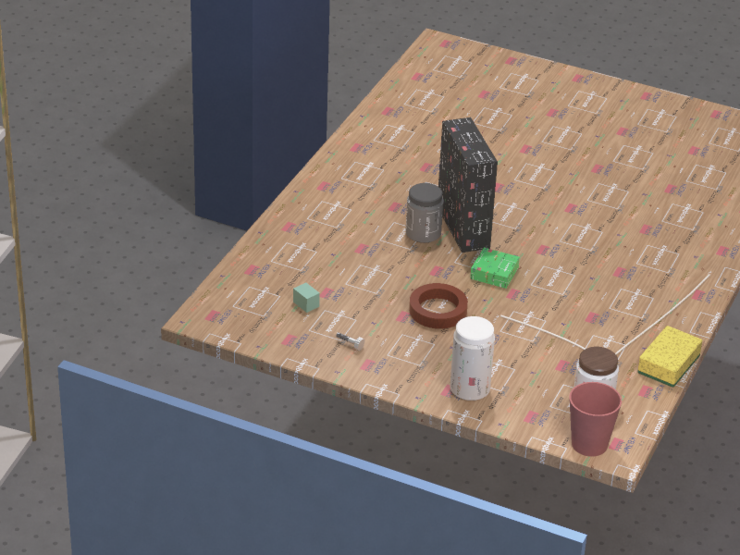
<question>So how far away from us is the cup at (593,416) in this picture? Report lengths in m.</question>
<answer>About 3.52 metres from the camera.</answer>
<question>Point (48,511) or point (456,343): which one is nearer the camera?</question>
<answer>Point (456,343) is in front.</answer>
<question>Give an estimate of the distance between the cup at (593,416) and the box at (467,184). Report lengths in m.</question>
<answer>It's about 0.63 metres.</answer>
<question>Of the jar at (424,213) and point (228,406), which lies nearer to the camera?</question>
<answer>the jar at (424,213)</answer>
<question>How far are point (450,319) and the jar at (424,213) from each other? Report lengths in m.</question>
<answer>It comes to 0.27 metres.</answer>
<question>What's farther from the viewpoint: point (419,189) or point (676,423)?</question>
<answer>That's point (676,423).</answer>
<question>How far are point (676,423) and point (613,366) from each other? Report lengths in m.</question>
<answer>1.28 metres</answer>
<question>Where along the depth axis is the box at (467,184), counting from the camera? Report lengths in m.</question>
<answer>Depth: 3.96 metres.</answer>
